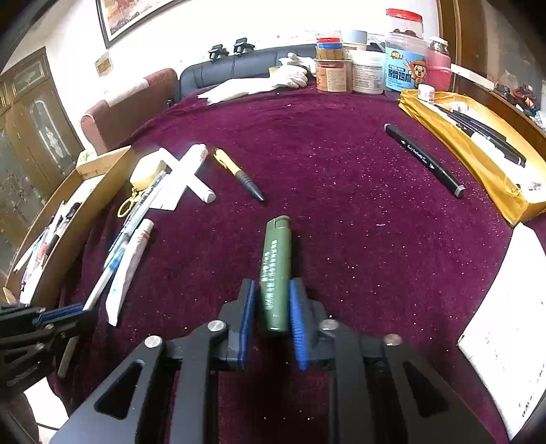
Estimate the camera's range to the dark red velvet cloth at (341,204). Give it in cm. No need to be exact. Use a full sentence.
From the lens, the dark red velvet cloth at (341,204) is about 17 centimetres away.
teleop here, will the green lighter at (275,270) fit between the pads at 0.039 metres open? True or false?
True.
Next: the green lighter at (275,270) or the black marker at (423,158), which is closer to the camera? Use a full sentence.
Comparing the green lighter at (275,270) and the black marker at (423,158), the smaller distance from the camera belongs to the green lighter.
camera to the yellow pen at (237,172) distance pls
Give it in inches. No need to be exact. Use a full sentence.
In camera coordinates, the yellow pen at (237,172) has a depth of 8 inches.
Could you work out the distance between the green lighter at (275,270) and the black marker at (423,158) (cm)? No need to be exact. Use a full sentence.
In the real scene, the green lighter at (275,270) and the black marker at (423,158) are separated by 21 centimetres, point to point.
